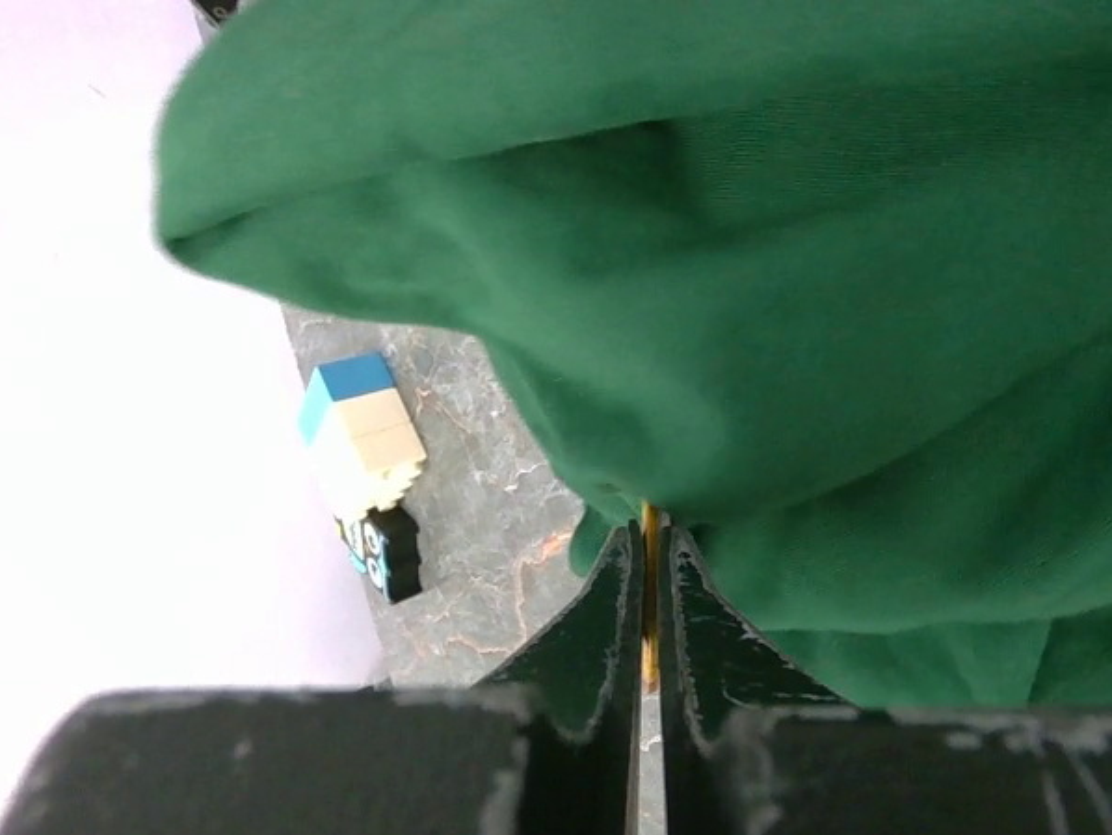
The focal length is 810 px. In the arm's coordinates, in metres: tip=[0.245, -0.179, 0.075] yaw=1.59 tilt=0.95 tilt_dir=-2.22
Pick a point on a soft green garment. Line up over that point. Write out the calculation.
Soft green garment: pixel (904, 279)
Going straight down, the gripper lands at: (862, 460)
Error right in the image: about 0.039 m
Error up in the image: about 0.052 m
Image right, in the arm's axes = (cos(yaw), sin(yaw)) = (cos(1.59), sin(1.59)) = (-0.019, 1.000)
Image up, in the arm's axes = (-sin(yaw), cos(yaw)) = (-1.000, -0.019)
Move = error right * image right + error up * image up = 0.039 * (-0.019, 1.000) + 0.052 * (-1.000, -0.019) = (-0.053, 0.038) m
Target = tip + move = (0.245, -0.179) + (-0.053, 0.038) = (0.192, -0.141) m
Distance to move = sqrt((-0.053)^2 + 0.038^2) = 0.065 m
Lined up already (within 0.02 m)? 0.065 >= 0.02, so no
